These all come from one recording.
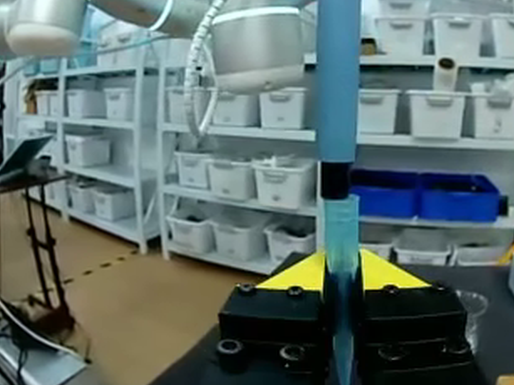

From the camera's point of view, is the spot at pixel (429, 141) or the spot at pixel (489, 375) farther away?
The spot at pixel (429, 141).
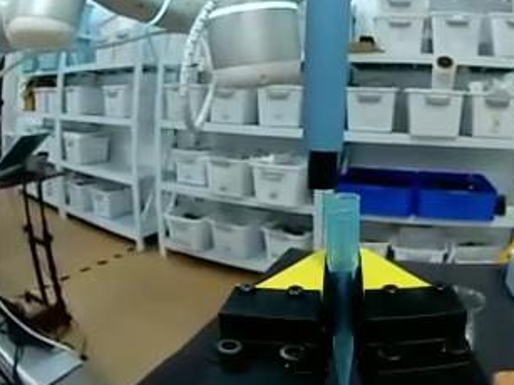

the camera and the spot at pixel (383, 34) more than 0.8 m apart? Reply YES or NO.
YES.
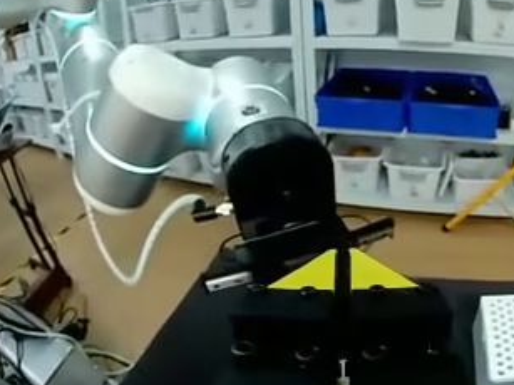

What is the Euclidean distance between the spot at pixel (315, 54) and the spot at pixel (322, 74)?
Around 0.29 m.
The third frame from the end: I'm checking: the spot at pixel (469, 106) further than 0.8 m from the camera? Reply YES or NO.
YES.
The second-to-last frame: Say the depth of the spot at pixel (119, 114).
Around 2.48 m.
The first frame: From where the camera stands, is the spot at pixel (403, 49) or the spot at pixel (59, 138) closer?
The spot at pixel (403, 49).
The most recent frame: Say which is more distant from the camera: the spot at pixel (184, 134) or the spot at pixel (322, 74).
The spot at pixel (322, 74).
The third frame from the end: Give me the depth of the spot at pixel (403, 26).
Around 1.60 m.
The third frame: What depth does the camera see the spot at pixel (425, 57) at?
Around 1.74 m.
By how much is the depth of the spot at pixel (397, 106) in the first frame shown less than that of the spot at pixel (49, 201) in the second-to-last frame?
1.57 m.
